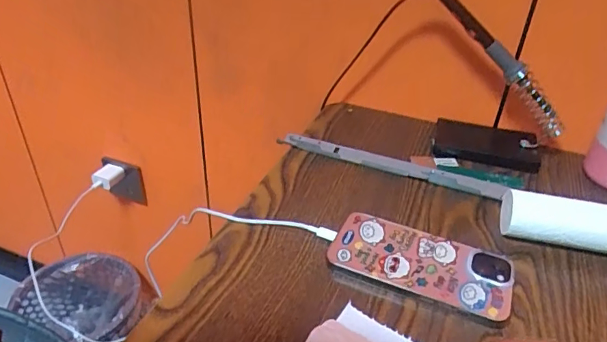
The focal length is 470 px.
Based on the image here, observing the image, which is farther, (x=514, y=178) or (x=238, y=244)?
(x=514, y=178)

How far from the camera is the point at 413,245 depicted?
385 millimetres

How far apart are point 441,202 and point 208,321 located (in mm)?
237

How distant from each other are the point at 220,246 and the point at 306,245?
0.238ft

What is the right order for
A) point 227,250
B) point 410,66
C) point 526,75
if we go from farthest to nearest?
1. point 410,66
2. point 526,75
3. point 227,250

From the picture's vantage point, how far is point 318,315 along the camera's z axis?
1.120ft

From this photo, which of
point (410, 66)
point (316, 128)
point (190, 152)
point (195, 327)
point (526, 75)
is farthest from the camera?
point (190, 152)

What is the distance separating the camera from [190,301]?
34.7 cm

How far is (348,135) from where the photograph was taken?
0.580 meters

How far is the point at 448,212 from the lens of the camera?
1.410ft

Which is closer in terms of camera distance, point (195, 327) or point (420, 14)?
point (195, 327)

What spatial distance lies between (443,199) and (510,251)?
0.076 metres

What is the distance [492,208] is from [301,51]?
0.994 feet

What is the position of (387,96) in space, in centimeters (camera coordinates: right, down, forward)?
(10.3, -9.2, 57.3)

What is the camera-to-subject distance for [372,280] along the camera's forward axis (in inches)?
14.35

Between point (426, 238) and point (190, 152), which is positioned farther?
point (190, 152)

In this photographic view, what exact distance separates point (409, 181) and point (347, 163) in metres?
0.067

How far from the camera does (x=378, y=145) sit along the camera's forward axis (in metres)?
0.571

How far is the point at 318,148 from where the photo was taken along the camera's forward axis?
1.660ft

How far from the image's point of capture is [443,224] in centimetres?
42.1

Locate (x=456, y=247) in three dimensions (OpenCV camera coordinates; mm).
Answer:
(126, 63, 384)

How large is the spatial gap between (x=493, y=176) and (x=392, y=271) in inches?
6.72

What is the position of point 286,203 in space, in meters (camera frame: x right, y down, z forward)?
(-0.016, 0.030, 0.431)
